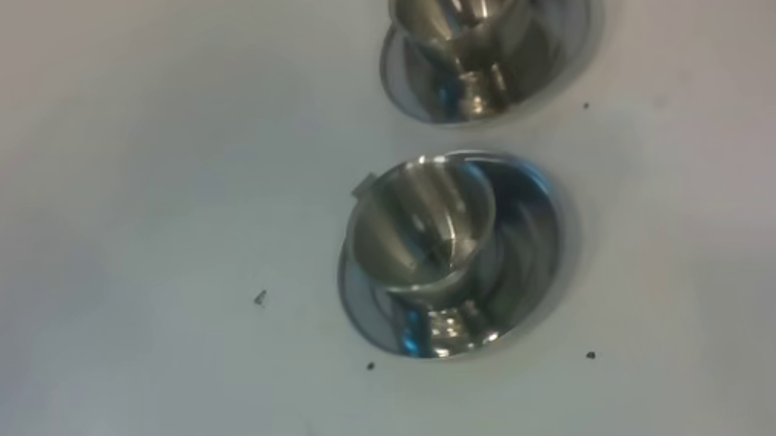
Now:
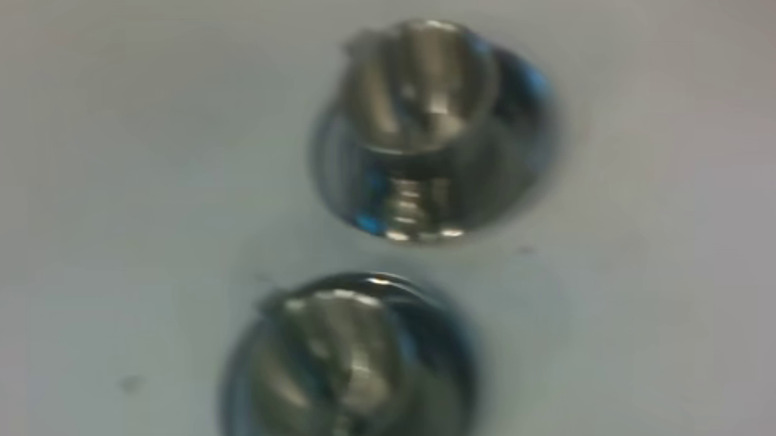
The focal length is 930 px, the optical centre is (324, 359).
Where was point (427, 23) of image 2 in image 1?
out of view
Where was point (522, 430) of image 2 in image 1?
[608, 251]
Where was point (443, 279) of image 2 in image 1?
[513, 148]
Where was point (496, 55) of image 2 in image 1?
out of view
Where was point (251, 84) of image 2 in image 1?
[316, 41]
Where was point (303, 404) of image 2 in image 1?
[403, 263]
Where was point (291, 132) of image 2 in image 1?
[357, 68]
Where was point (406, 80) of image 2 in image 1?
out of view
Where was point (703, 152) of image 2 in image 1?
out of view
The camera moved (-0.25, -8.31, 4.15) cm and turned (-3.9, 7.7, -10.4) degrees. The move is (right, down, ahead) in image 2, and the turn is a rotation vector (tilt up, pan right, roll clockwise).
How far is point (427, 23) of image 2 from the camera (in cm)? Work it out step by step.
Match in image 1: out of view, so can't triangulate
Depth by eye: about 42.6 cm
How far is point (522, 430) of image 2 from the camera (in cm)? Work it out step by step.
Match in image 1: (608, 251)
Lens distortion: small
Corrected for the turn = (608, 251) rotated by (3.9, -7.7, 10.4) degrees = (498, 232)
Disparity in y = 232 - 430 = -198 px
Pixels from centre = 232 - 359 = -127 px
Depth = (focal length * move down - pixels from centre * move ahead) / disparity = (930 * (-8.31) - (-127) * 4.15) / (-198) = (-7728.3 - (-527.05)) / (-198) = -7201.25 / (-198) = 36.4 cm
